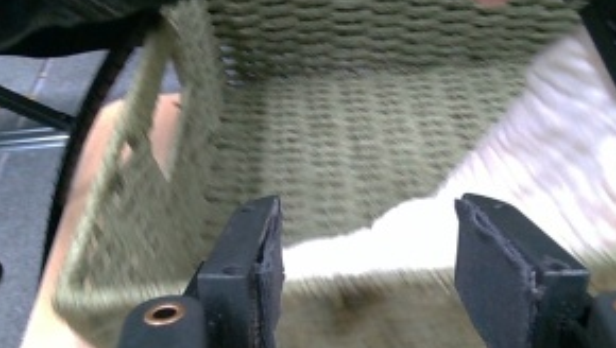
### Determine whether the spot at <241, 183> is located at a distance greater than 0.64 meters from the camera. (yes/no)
no

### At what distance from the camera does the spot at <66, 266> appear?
approx. 15 centimeters

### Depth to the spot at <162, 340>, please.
approx. 6 centimeters

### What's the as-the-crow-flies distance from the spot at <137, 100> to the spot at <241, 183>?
approx. 12 centimeters

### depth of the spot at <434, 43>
approx. 37 centimeters

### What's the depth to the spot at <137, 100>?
approx. 21 centimeters

